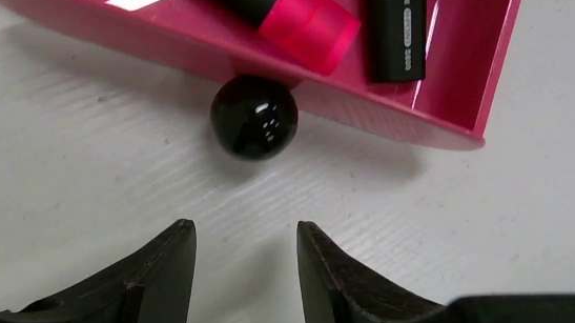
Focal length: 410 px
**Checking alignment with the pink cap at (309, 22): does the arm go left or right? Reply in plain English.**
From the hand's current position, the pink cap at (309, 22) is to the right.

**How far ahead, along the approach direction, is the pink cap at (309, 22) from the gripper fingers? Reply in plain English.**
The forward offset of the pink cap at (309, 22) from the gripper's fingertips along the approach axis is 5.6 centimeters.

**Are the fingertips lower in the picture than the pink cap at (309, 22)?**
Yes.

